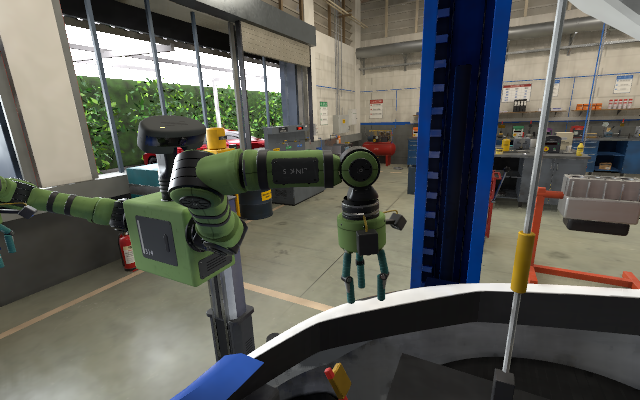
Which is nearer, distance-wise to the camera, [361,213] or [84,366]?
[361,213]

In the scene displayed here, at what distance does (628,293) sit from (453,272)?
0.95 metres

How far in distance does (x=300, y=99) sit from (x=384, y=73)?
369.9 centimetres

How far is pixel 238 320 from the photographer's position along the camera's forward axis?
1.11m

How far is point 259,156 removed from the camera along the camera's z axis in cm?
48.7

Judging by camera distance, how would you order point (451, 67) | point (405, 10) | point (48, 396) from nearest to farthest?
point (451, 67) → point (48, 396) → point (405, 10)

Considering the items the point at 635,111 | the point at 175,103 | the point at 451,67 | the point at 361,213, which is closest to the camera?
the point at 361,213

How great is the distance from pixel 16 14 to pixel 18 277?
7.719 feet

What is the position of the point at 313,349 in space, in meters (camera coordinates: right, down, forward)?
(-0.015, 0.356, 0.732)

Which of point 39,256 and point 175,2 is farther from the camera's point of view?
point 175,2

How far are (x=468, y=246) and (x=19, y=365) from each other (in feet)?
9.81

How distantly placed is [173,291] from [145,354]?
2.746 feet

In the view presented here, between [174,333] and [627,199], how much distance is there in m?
3.83

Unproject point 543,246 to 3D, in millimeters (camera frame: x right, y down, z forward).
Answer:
(2659, 553, 3659)

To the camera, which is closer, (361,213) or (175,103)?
(361,213)

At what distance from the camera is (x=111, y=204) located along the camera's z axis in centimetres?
97.3

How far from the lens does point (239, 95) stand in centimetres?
522.3

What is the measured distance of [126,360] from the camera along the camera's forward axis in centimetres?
211.8

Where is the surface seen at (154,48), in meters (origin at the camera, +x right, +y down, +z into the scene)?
(-2.104, -1.926, 3.911)

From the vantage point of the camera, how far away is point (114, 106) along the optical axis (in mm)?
12061

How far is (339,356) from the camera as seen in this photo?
3.177 feet

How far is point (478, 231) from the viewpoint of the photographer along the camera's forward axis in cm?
127.6

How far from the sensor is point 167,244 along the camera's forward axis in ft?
2.78
